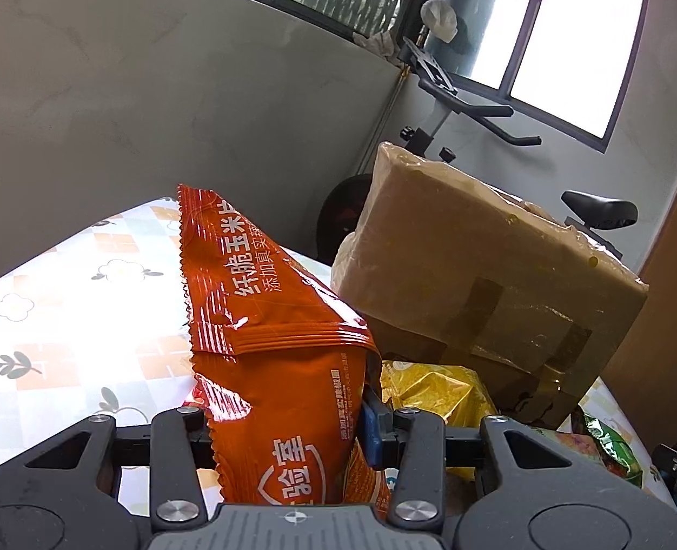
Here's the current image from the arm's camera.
The distance between the lens and point [452, 237] is 29.6 centimeters.
Of point [126, 318] and point [512, 128], the one in front from the camera's view is point [126, 318].
For point [181, 324] versus point [11, 322], the deeper object is point [181, 324].
Point [350, 108] sits 151.7 centimeters from the camera.
The depth at point [59, 476] is 5.6 centimeters.
